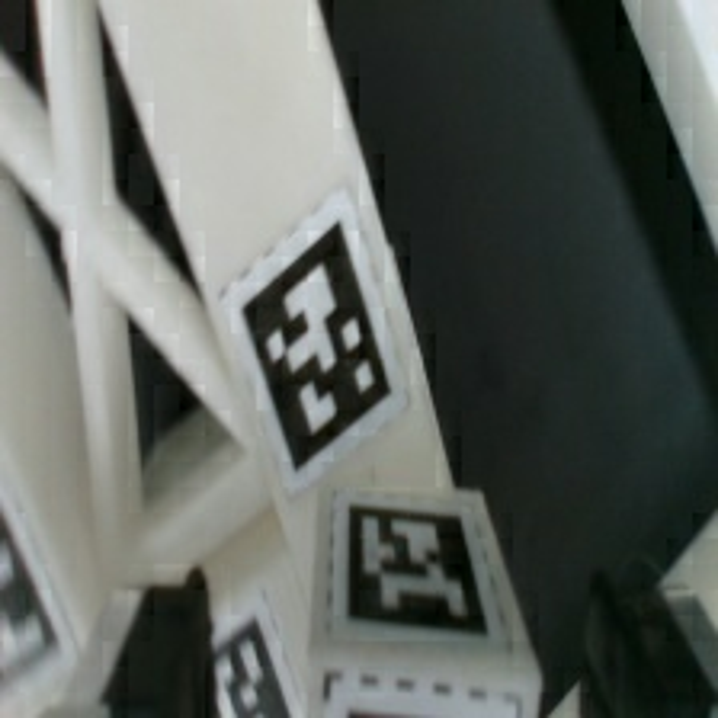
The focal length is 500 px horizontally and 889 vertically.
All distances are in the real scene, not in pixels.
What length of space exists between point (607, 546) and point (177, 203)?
19.2 cm

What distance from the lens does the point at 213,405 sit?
99mm

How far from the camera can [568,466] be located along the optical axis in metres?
0.205

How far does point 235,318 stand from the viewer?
0.297 feet

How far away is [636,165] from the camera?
0.604 feet

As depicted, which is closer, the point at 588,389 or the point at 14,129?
the point at 14,129

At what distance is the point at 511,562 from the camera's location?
21.2cm

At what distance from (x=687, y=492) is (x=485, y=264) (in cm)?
10.3

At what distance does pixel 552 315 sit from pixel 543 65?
5.2 centimetres

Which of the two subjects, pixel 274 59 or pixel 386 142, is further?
pixel 386 142

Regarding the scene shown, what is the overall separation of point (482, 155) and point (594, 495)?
93mm

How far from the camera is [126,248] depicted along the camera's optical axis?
96mm

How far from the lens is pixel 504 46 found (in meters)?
0.175

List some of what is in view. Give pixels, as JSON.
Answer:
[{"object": "top tagged block", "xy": [402, 578]}]

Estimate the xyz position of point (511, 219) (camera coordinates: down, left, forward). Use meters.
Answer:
(-0.028, -0.054, 0.186)

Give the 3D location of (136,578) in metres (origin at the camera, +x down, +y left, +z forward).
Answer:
(0.026, 0.047, 0.105)

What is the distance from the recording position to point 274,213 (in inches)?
3.47

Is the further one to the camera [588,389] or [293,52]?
[588,389]
